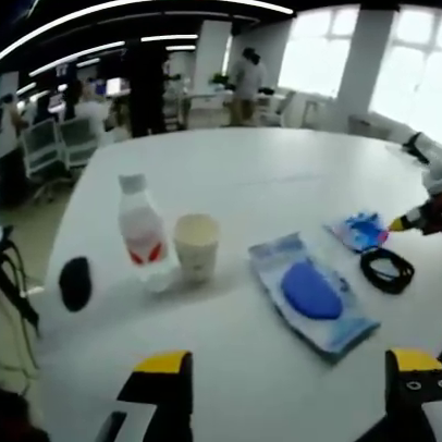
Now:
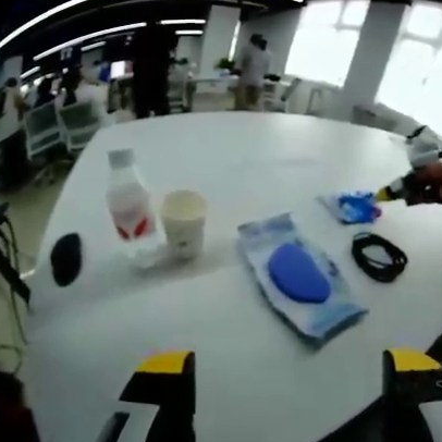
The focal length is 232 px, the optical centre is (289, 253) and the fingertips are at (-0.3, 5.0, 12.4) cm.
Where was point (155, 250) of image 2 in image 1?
[168, 274]
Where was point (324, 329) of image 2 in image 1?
[341, 344]
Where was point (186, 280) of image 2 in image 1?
[201, 302]
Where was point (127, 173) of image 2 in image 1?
[139, 198]
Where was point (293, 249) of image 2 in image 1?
[305, 268]
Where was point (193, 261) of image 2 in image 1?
[206, 284]
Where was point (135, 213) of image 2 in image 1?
[149, 239]
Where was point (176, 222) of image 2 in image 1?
[191, 247]
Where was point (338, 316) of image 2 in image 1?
[352, 331]
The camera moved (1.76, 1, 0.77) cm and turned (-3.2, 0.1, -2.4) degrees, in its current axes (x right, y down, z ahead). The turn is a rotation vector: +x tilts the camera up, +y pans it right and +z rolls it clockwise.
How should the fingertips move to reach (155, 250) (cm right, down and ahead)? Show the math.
Match in image 1: (168, 274)
Lens distortion: too large to triangulate
Estimated depth: about 29.3 cm
Right of the camera: about -19.3 cm
Down from the camera: about -0.4 cm
Offset = (right, down, depth) - fingertips = (-19.3, -0.4, 29.3) - (-0.3, 5.0, 12.4) = (-19.0, -5.4, 16.9) cm
Between the fingers? no
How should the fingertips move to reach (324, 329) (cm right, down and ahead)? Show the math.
Match in image 1: (341, 344)
Lens distortion: too large to triangulate
Estimated depth: about 26.9 cm
Right of the camera: about 4.4 cm
Down from the camera: about 9.2 cm
Offset = (right, down, depth) - fingertips = (4.4, 9.2, 26.9) - (-0.3, 5.0, 12.4) = (4.7, 4.2, 14.5) cm
Between the fingers? no
